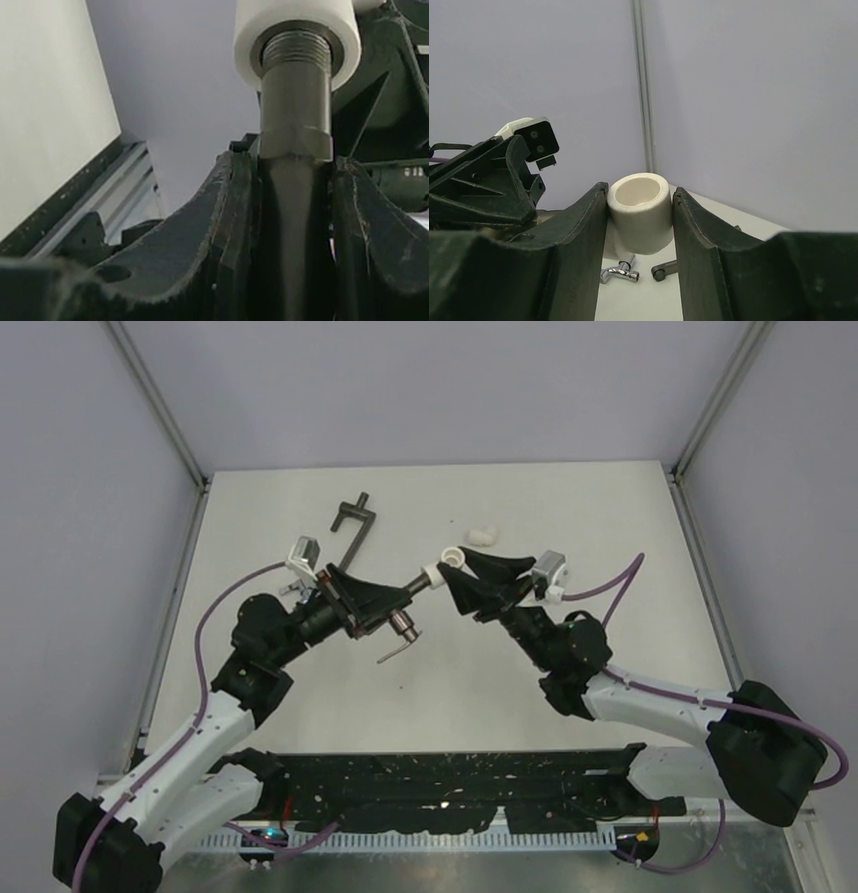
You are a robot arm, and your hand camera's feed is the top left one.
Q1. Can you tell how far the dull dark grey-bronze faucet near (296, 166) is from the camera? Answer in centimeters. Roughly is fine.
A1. The depth is 13 centimeters.

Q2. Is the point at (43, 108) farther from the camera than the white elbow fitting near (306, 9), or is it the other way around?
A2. The farther one is the point at (43, 108).

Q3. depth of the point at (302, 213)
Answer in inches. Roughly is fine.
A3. I'd say 5 inches.

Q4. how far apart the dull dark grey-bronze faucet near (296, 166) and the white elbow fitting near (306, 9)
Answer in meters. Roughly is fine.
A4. About 0.05 meters.

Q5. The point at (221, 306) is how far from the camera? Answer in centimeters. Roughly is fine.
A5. The depth is 9 centimeters.

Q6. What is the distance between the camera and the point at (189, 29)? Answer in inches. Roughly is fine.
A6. It's about 31 inches away.

